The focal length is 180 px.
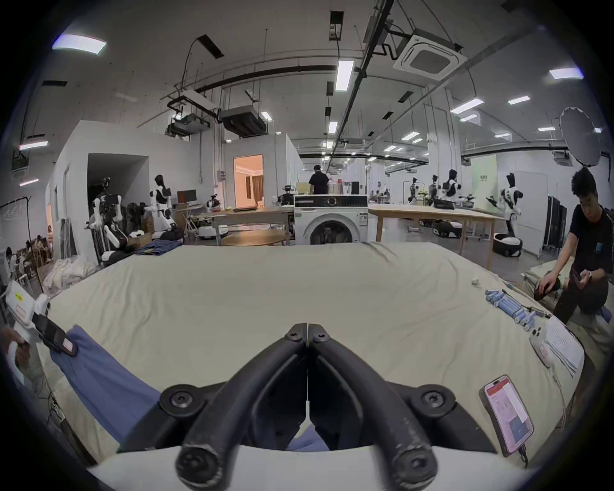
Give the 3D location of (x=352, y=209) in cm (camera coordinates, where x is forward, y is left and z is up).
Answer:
(136.1, -35.4, 28.0)

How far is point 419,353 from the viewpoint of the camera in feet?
0.858

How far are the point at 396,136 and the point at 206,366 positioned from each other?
925.7 centimetres

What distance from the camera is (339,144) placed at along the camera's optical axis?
24.198ft

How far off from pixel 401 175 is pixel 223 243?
7451 mm

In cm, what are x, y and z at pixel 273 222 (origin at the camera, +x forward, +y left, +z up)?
(162.7, 30.2, 21.3)

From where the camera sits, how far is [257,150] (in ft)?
18.746

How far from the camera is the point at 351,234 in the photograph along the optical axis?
1.434 metres

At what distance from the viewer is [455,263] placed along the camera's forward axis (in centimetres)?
63.3

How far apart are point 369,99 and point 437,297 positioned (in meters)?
8.691

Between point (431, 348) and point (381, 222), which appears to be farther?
point (381, 222)

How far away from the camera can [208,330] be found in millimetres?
347

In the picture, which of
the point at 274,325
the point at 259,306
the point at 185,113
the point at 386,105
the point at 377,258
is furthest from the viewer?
the point at 386,105

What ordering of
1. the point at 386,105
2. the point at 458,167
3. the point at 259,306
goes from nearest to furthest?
the point at 259,306, the point at 458,167, the point at 386,105

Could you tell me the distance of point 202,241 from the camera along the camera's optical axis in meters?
3.539

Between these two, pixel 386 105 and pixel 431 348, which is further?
pixel 386 105

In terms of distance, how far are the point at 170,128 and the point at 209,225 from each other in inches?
149.96

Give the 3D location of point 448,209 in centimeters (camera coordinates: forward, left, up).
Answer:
(160.3, -157.8, 40.0)

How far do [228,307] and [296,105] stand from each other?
884.2 cm

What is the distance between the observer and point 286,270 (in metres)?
0.677

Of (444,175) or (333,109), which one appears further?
(333,109)

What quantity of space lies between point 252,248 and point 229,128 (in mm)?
5568

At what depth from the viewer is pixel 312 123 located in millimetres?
7493
